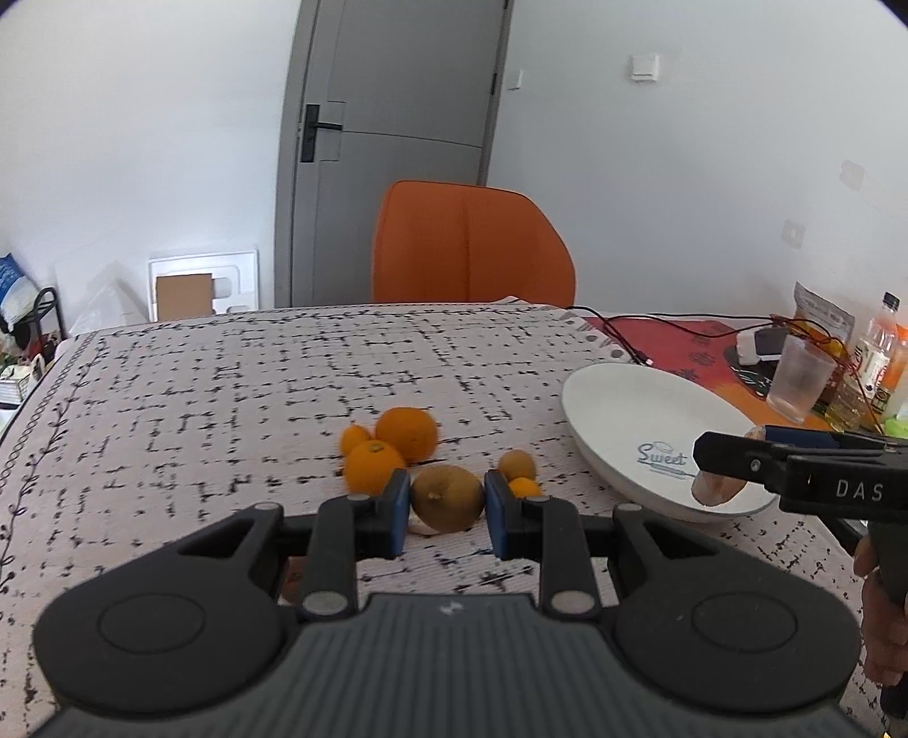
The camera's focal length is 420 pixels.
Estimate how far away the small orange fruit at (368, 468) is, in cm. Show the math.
Physical size: about 3.6 cm
Edge pixels: (349, 489), (391, 446)
Size in the image = sqrt((391 - 349)^2 + (489 - 446)^2) = 60 px
Distance = focal length * physical size / size in the image = 420 * 3.6 / 60 = 25.2 cm
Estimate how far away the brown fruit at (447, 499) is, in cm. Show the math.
Physical size: about 2.3 cm
Edge pixels: (447, 465), (447, 532)
Size in the image = 532 - 465 = 67 px
Distance = focal length * physical size / size in the image = 420 * 2.3 / 67 = 14.4 cm
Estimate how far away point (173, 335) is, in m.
0.397
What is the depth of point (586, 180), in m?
1.183
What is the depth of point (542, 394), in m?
0.395
